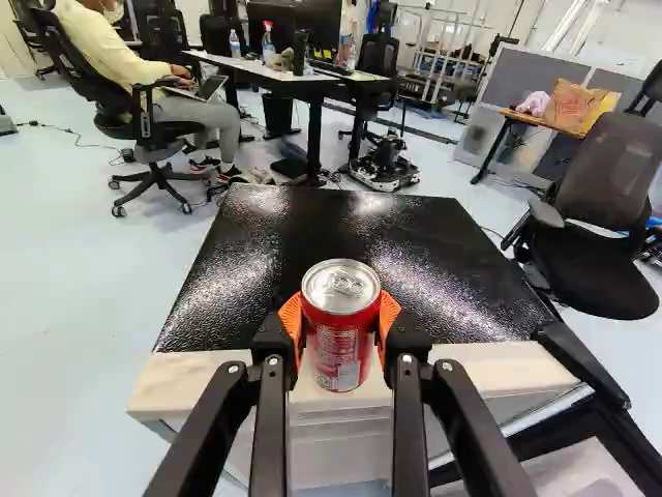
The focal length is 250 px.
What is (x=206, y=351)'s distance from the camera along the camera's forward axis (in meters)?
0.227

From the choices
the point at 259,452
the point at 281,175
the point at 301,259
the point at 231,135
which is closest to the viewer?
the point at 259,452

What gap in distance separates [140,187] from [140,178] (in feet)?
0.640

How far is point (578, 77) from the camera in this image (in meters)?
2.161

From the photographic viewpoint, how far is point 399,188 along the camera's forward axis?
2405 mm

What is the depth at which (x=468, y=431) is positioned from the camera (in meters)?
0.093

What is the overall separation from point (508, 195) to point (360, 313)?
3189 millimetres

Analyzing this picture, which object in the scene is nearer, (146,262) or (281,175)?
(146,262)

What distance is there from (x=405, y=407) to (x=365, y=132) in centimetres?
347.8

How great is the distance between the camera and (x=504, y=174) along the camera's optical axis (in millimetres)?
2962

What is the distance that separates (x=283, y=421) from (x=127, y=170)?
2.724 m

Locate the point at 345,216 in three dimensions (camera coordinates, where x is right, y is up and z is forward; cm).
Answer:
(1.0, 7.4, 43.1)

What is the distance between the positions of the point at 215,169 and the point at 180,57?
1376mm

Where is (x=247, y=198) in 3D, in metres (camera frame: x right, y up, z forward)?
(-0.165, 0.108, 0.438)

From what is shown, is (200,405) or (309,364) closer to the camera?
(200,405)

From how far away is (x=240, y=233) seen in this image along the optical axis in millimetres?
360

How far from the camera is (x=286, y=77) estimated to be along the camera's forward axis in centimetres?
154.7

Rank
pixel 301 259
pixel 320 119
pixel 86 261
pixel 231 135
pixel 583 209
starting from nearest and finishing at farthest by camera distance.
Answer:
pixel 301 259
pixel 583 209
pixel 86 261
pixel 231 135
pixel 320 119

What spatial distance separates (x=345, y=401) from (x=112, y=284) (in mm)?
1496

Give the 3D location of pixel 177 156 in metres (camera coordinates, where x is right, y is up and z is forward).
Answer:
(-1.485, 0.932, 2.224)

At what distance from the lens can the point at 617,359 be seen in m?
1.259

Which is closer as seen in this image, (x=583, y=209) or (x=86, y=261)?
(x=583, y=209)

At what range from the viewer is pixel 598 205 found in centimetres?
105.8
